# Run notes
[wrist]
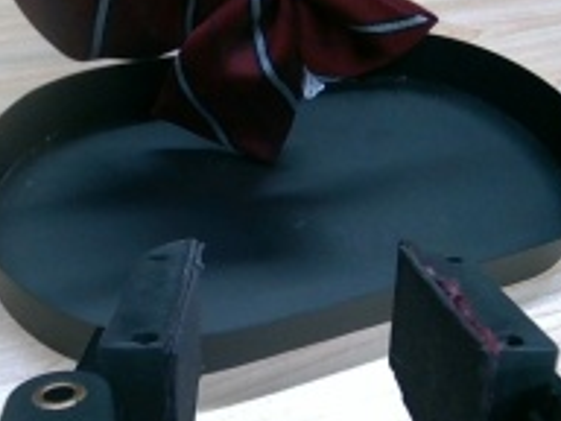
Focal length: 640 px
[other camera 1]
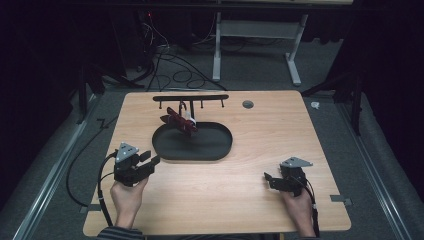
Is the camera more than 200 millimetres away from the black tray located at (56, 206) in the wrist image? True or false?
True.
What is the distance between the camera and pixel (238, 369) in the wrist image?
235 millimetres.
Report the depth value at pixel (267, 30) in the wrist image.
253 millimetres.
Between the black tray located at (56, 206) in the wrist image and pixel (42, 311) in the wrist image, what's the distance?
73 millimetres.
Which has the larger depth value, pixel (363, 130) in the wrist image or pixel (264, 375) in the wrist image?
Pixel (363, 130) in the wrist image.
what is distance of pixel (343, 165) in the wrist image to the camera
323 millimetres.
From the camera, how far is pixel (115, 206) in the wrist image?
278 millimetres.
